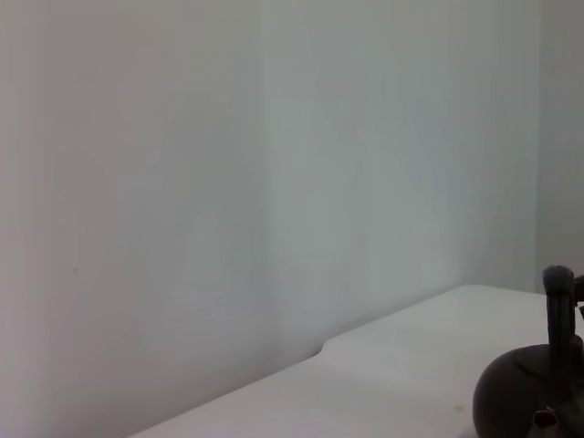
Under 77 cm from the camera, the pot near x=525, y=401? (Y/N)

Y

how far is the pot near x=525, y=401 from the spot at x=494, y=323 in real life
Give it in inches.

16 in

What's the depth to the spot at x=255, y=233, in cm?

62 cm

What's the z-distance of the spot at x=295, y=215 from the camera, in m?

0.66 m

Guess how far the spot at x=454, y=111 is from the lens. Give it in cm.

87 cm

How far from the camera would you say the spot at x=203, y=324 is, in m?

0.58 m

